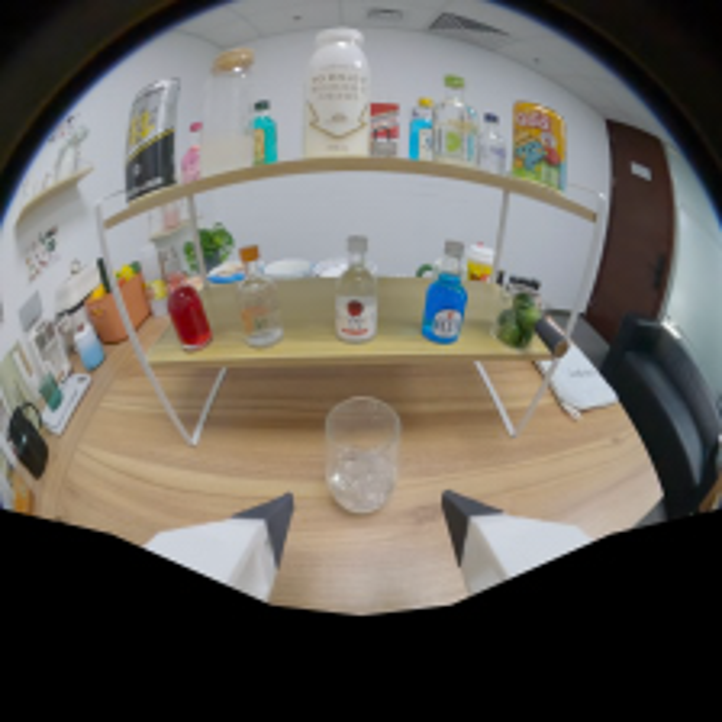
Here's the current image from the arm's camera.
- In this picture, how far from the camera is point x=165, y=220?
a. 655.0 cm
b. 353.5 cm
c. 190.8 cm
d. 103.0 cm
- d. 103.0 cm
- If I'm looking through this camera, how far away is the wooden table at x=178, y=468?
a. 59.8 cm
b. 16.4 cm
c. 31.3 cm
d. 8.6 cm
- c. 31.3 cm
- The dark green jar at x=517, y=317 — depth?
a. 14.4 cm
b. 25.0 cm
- b. 25.0 cm
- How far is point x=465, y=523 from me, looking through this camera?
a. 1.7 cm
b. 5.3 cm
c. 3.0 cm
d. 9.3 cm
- d. 9.3 cm
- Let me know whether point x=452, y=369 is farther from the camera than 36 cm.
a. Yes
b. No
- a. Yes
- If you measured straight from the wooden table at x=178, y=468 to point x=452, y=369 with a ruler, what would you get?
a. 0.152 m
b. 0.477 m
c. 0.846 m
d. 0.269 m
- b. 0.477 m
